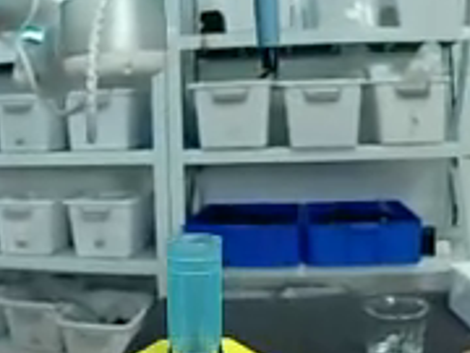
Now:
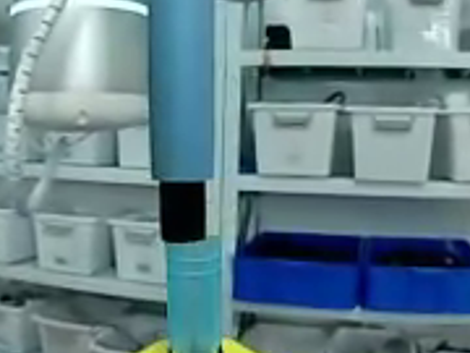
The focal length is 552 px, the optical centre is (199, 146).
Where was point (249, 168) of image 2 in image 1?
[193, 144]
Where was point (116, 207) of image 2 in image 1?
[69, 189]
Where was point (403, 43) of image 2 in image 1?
[328, 21]
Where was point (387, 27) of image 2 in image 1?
[313, 8]
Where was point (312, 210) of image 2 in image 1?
[252, 178]
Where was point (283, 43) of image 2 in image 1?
[217, 27]
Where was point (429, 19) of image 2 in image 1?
out of view
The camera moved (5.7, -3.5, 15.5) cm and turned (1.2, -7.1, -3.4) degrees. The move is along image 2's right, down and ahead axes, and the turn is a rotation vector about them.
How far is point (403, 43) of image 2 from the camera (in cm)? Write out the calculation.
Same point in image 1: (328, 21)
Lens distortion: too large to triangulate
Depth ≈ 173.0 cm
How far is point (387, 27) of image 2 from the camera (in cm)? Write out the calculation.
Same point in image 1: (313, 8)
Lens distortion: too large to triangulate
Depth ≈ 176.4 cm
